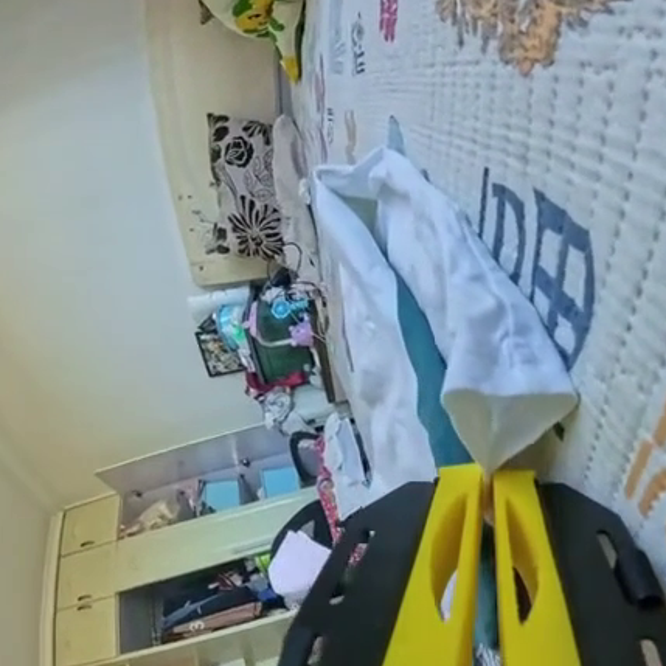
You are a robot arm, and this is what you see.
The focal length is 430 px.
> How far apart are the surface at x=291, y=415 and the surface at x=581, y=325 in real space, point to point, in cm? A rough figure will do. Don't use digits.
Two hundred fifty-eight centimetres.
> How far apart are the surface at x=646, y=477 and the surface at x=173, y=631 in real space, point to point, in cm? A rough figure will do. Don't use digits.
Three hundred thirty-three centimetres.
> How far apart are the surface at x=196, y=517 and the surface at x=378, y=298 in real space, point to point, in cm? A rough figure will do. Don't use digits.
Three hundred fifty-one centimetres.
